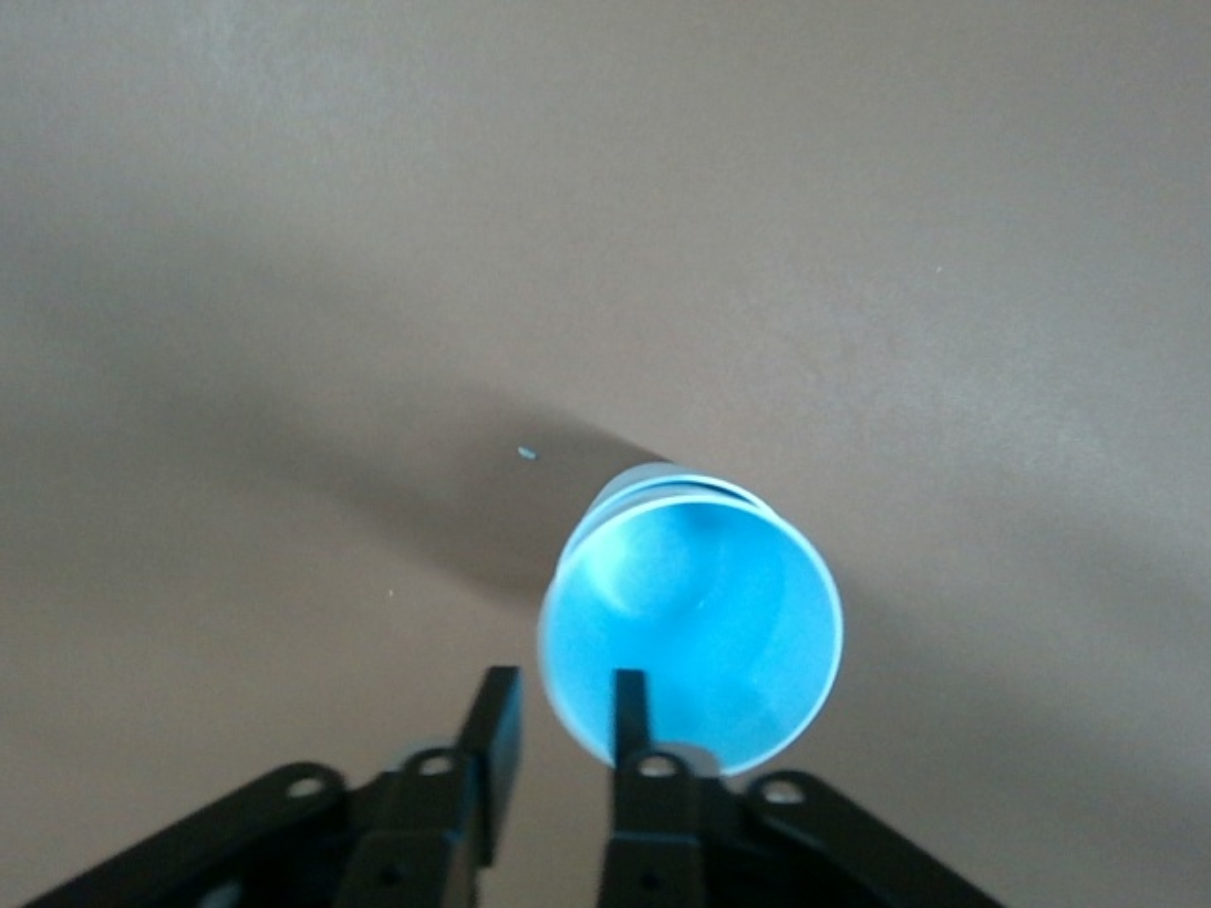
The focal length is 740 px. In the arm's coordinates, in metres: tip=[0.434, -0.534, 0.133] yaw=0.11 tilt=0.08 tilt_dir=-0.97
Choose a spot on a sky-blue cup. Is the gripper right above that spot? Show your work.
Sky-blue cup: pixel (699, 634)
Spot straight below the gripper: (568, 674)
Offset right in the picture ~ 0.047 m
Offset up in the picture ~ -0.021 m, ignoring height (the point only appears above the landing spot because of the viewpoint)
Picture right, in the arm's axes = (cos(yaw), sin(yaw)) = (cos(0.11), sin(0.11)) = (0.994, 0.110)
Picture up, in the arm's axes = (-sin(yaw), cos(yaw)) = (-0.110, 0.994)
Move = offset right * picture right + offset up * picture up = 0.047 * (0.994, 0.110) + (-0.021) * (-0.110, 0.994) = (0.049, -0.016) m
New position = tip + move = (0.434, -0.534) + (0.049, -0.016) = (0.483, -0.550) m
Length of the move = sqrt(0.049**2 + (-0.016)**2) = 0.052 m
Lined up (within 0.02 m)? 0.052 >= 0.02, so no
